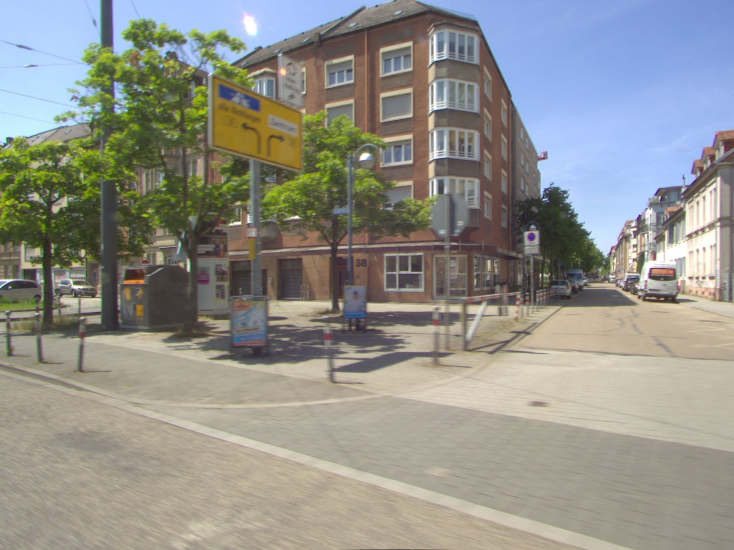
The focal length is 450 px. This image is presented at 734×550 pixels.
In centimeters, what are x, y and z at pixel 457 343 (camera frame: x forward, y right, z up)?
(1038, 211, -153)

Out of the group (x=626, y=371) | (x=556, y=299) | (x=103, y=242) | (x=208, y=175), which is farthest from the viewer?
(x=556, y=299)

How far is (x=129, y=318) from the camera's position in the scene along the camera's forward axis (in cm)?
1280

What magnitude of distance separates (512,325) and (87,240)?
13220 mm

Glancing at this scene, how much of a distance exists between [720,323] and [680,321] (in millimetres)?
1204

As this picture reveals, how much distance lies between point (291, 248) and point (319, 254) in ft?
7.64

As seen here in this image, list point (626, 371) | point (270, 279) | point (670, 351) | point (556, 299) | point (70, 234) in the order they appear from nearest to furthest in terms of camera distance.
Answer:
point (626, 371), point (670, 351), point (70, 234), point (556, 299), point (270, 279)

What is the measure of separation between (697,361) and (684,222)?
38593 mm

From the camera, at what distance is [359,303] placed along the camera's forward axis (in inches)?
487

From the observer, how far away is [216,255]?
1620cm

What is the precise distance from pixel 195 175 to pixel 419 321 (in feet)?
26.4

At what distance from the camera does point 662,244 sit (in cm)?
5173

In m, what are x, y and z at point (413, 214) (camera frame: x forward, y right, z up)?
(18.95, 1.99, 2.44)

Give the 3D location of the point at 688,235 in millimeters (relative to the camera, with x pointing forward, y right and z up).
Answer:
(36078, 26858, 3203)

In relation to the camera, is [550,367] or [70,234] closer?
[550,367]

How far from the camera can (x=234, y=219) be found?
14.3 meters

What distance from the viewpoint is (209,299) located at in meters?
16.1

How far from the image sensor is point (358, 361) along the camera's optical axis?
8.27 meters

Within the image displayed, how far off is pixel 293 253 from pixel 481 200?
12.6m

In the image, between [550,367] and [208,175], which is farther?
[208,175]

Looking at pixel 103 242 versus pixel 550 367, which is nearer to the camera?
pixel 550 367

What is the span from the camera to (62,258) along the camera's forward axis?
1566 cm

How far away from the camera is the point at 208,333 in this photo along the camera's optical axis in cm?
1195
